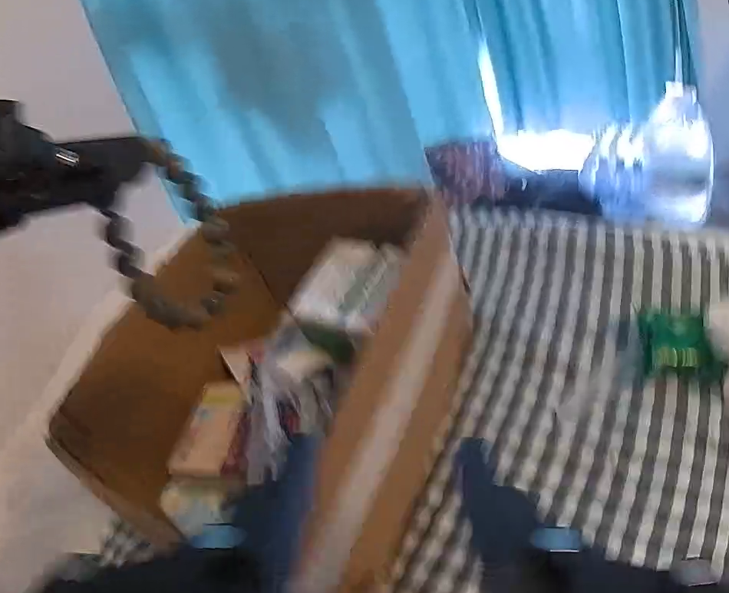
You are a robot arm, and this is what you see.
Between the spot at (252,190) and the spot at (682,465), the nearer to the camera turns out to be the spot at (682,465).
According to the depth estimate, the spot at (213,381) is 16 in from the camera.
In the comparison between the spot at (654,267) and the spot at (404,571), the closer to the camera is the spot at (404,571).
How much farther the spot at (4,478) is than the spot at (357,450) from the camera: 9 in.
